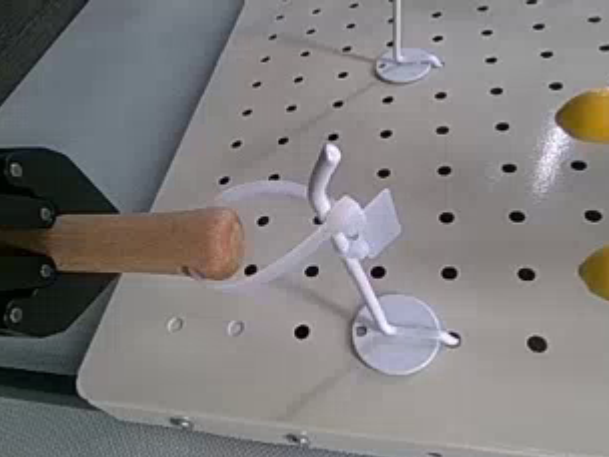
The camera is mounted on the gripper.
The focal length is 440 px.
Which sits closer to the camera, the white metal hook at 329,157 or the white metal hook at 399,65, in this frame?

the white metal hook at 329,157

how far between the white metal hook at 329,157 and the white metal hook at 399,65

208 millimetres

